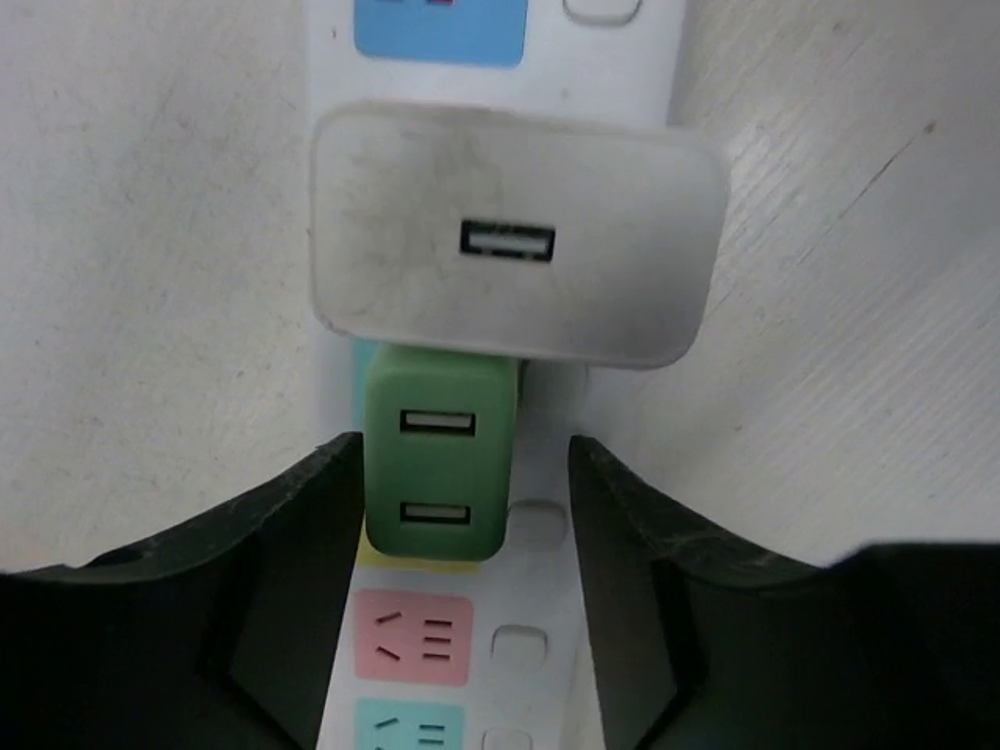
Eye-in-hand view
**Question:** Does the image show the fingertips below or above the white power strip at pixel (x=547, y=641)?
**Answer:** In the image, the fingertips are above the white power strip at pixel (x=547, y=641).

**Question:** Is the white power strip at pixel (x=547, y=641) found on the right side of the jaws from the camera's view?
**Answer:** yes

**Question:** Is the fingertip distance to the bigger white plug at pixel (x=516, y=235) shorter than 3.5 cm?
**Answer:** no

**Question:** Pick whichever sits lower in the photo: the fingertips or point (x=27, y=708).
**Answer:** Point (x=27, y=708) is lower in the photo.

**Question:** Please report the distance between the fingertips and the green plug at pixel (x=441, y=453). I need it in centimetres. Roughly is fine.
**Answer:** Something like 5 cm.

